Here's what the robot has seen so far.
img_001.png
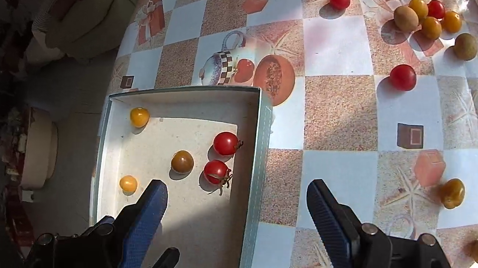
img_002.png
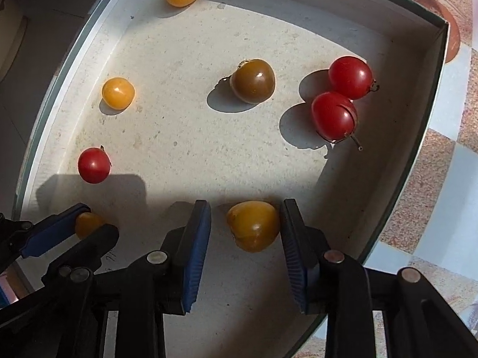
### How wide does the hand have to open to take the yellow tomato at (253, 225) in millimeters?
22 mm

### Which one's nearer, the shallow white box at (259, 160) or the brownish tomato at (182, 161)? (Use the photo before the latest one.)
the shallow white box

